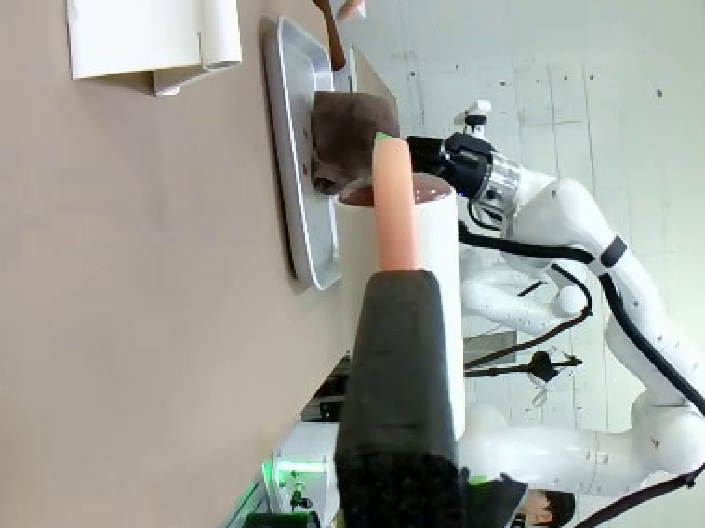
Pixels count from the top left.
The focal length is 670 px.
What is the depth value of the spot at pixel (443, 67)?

428.4 centimeters

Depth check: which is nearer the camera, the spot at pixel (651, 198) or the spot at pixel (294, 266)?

the spot at pixel (294, 266)

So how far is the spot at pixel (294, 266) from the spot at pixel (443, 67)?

371.7 centimeters

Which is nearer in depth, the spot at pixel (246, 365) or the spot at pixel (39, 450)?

the spot at pixel (39, 450)

